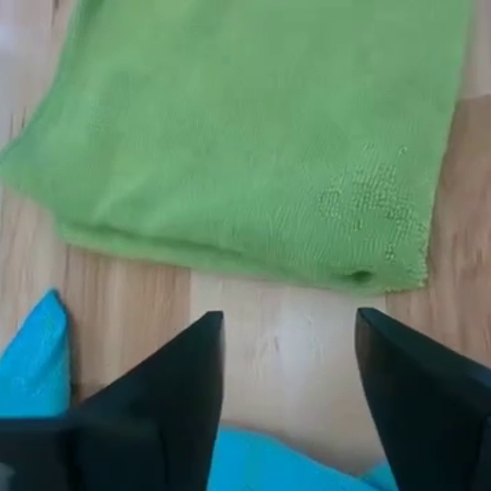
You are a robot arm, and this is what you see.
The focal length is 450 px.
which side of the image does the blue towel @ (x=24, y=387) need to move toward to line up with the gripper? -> Right.
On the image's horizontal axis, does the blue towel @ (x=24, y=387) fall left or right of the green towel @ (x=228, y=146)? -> Left.
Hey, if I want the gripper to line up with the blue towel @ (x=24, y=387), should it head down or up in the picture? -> Down.
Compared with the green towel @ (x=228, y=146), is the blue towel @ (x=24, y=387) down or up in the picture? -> Down.
